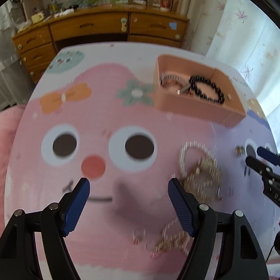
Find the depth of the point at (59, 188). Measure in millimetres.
147
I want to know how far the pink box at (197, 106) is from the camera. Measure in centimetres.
19.6
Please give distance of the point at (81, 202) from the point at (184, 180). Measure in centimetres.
13.3
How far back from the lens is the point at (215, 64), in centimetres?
35.4
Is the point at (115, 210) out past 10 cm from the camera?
Yes
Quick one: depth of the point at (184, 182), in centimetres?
16.5
